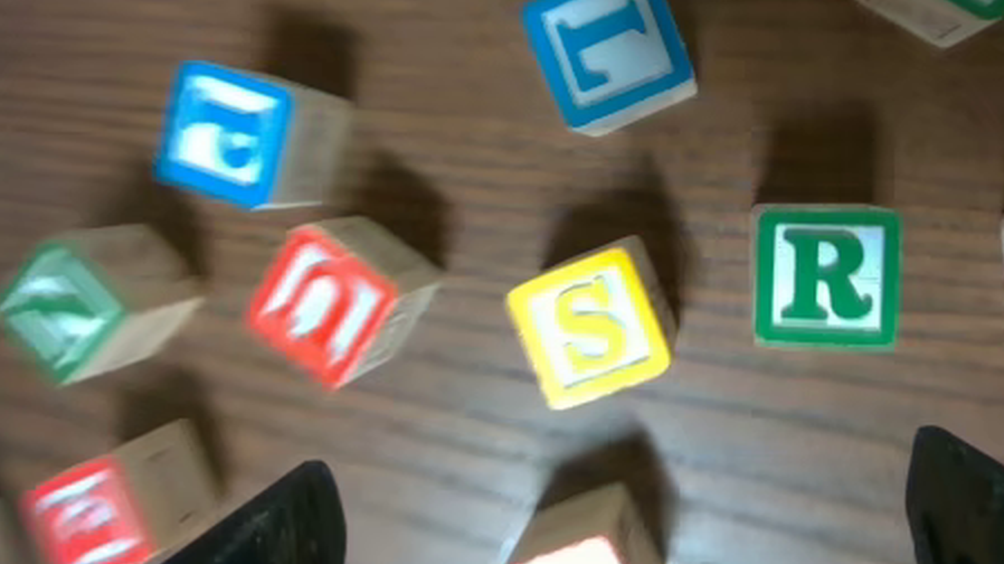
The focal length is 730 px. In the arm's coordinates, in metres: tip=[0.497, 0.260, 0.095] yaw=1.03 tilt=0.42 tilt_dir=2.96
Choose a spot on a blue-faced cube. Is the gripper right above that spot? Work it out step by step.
Blue-faced cube: pixel (253, 139)
Where the gripper would land: (650, 390)
Gap right in the picture ≈ -0.095 m
Gap up in the picture ≈ 0.057 m
Picture right, in the arm's axes = (cos(yaw), sin(yaw)) = (cos(1.03), sin(1.03)) = (0.515, 0.857)
Picture up, in the arm's axes = (-sin(yaw), cos(yaw)) = (-0.857, 0.515)
Move = gap right × picture right + gap up × picture up = -0.095 × (0.515, 0.857) + 0.057 × (-0.857, 0.515) = (-0.098, -0.052) m
New position = tip + move = (0.497, 0.260) + (-0.098, -0.052) = (0.399, 0.208) m
Length of the move = √((-0.098)² + (-0.052)²) = 0.111 m
Lined up (within 0.02 m)? 0.111 ≥ 0.02, so no
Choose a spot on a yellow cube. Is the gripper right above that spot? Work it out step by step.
Yellow cube: pixel (591, 314)
Where the gripper would land: (650, 390)
Gap right in the picture ≈ -0.014 m
Gap up in the picture ≈ 0.017 m
Picture right, in the arm's axes = (cos(yaw), sin(yaw)) = (cos(1.03), sin(1.03)) = (0.515, 0.857)
Picture up, in the arm's axes = (-sin(yaw), cos(yaw)) = (-0.857, 0.515)
Move = gap right × picture right + gap up × picture up = -0.014 × (0.515, 0.857) + 0.017 × (-0.857, 0.515) = (-0.022, -0.003) m
New position = tip + move = (0.497, 0.260) + (-0.022, -0.003) = (0.475, 0.257) m
Length of the move = √((-0.022)² + (-0.003)²) = 0.022 m
Lined up (within 0.02 m)? 0.022 ≥ 0.02, so no
